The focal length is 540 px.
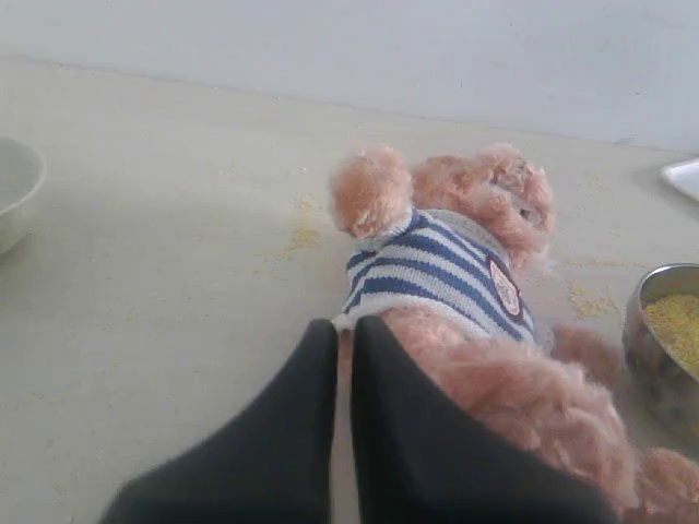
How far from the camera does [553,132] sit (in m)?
0.68

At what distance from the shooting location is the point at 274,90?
657 millimetres

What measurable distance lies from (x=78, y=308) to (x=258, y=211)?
162mm

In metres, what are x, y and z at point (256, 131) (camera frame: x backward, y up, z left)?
(-0.576, 0.114, 0.098)

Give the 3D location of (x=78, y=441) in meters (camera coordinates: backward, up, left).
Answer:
(-0.273, -0.103, 0.136)

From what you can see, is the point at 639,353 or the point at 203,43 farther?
the point at 203,43

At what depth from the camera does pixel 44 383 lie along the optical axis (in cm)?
29.8

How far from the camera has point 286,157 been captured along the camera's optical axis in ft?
1.76

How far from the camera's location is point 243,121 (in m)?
0.59

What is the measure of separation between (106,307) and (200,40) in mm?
381

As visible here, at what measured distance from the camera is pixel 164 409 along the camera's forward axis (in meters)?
0.29

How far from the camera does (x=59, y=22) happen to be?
2.007 feet

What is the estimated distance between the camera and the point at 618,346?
0.38 m

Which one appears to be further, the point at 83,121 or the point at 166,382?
the point at 83,121

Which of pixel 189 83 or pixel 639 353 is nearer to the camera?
pixel 639 353

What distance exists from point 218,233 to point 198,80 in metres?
0.30

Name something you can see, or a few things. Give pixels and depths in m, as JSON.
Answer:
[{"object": "navy-and-white striped shirt", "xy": [437, 268], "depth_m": 0.256}]

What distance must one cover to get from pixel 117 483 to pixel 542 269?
33.5 cm
